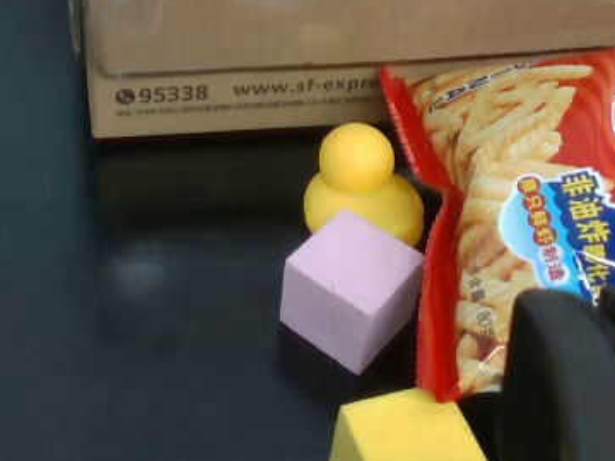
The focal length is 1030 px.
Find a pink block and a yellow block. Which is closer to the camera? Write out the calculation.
Pink block: pixel (354, 285), depth ≈ 36.4 cm
Yellow block: pixel (409, 448), depth ≈ 31.3 cm
Depths: 31.3 < 36.4
Closer: yellow block
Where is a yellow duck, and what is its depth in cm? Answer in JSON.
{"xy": [361, 178], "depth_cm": 40.9}
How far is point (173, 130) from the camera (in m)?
0.467
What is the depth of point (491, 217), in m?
0.348
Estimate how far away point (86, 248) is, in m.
0.421
